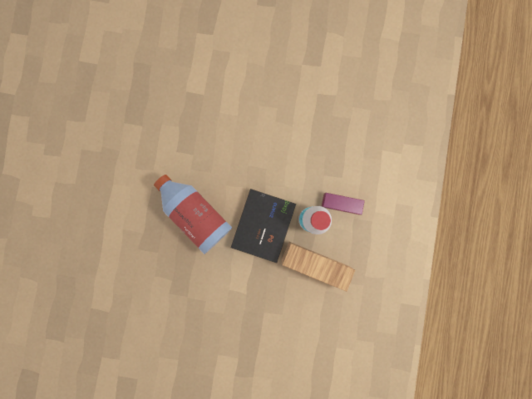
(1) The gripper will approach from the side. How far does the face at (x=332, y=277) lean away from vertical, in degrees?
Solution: 90
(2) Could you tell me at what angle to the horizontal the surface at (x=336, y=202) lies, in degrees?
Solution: 0
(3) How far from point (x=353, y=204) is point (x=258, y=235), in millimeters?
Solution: 184
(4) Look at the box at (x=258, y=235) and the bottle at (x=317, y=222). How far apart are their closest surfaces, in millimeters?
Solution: 14
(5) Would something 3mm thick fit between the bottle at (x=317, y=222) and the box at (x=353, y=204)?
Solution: Yes
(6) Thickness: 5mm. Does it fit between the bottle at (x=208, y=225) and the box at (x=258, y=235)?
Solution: Yes
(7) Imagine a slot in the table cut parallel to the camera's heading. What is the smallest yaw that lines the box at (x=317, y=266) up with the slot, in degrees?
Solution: 67
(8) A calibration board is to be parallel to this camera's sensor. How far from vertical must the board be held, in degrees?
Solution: 87
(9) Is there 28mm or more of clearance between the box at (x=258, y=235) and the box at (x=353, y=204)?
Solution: Yes
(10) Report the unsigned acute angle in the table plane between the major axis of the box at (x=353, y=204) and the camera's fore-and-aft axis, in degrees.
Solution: 78
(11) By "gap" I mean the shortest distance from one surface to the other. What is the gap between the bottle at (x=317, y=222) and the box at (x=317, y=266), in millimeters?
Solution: 31
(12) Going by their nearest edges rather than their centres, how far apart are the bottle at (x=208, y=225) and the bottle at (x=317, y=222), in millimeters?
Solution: 124
